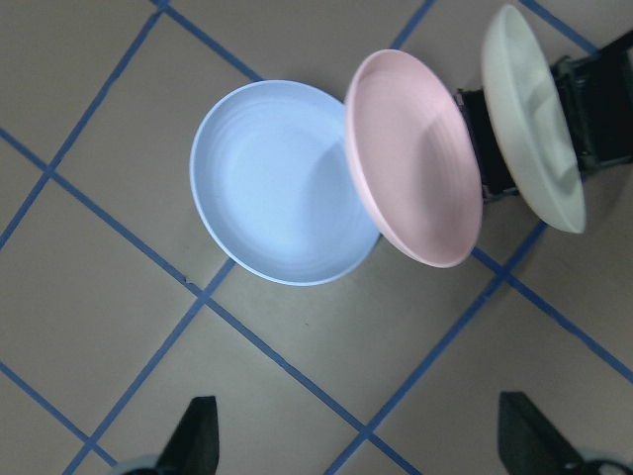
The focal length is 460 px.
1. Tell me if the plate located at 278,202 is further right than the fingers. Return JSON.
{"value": false}
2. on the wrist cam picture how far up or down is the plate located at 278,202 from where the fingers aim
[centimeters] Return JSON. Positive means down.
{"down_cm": -6.1}
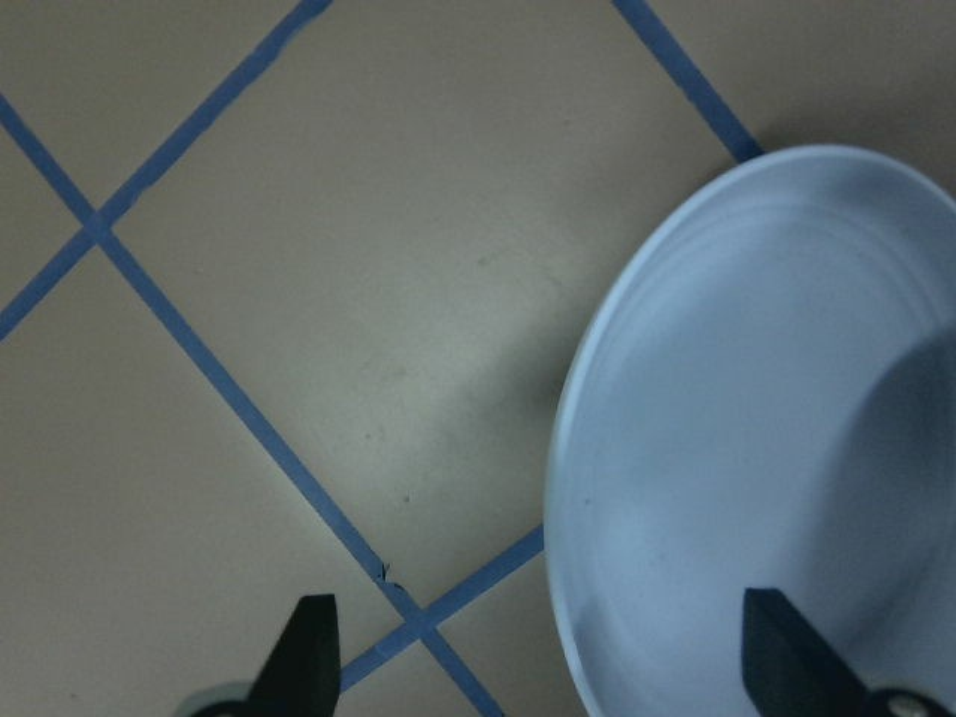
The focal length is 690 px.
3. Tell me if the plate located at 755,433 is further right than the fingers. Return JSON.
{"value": true}
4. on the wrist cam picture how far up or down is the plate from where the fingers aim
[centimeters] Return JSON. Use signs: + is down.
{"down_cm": -1.7}
